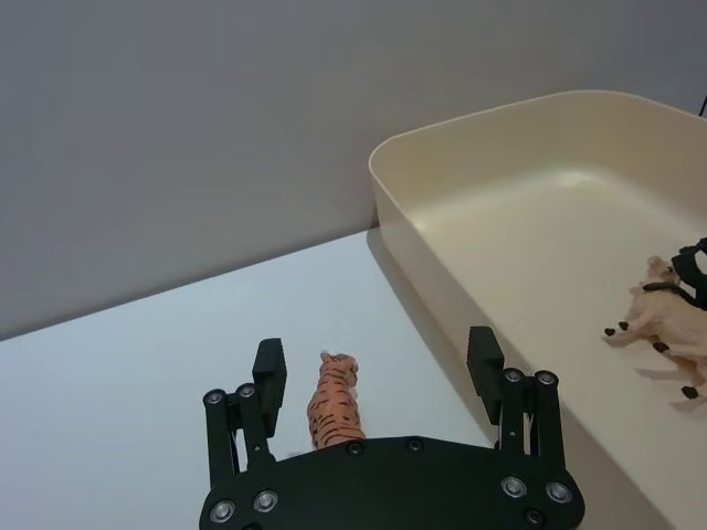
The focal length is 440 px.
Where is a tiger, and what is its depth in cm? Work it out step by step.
Position in the image: (333, 402)
Edge pixels: (309, 402), (356, 397)
Size in the image = √((356 − 309)² + (402 − 397)²) = 47 px
Physical size ≈ 2.3 cm
Distance = focal length × physical size ÷ size in the image = 440 × 2.3 ÷ 47 = 21.5 cm
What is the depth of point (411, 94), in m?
0.339
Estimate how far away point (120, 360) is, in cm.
29.9
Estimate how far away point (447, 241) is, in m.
0.364
